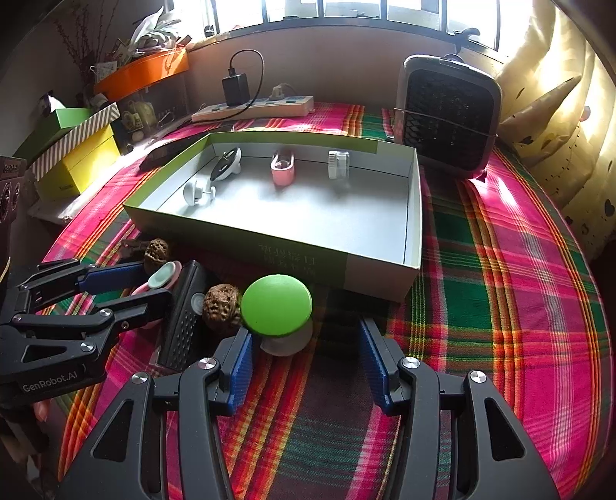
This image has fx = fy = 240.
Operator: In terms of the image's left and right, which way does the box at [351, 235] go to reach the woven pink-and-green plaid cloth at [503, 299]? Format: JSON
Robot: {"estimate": "right"}
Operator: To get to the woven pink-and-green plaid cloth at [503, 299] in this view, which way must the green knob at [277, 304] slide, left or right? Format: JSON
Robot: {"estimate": "right"}
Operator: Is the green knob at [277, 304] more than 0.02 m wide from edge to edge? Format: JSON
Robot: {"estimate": true}
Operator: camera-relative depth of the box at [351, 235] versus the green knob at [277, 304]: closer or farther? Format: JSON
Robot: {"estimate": "farther"}
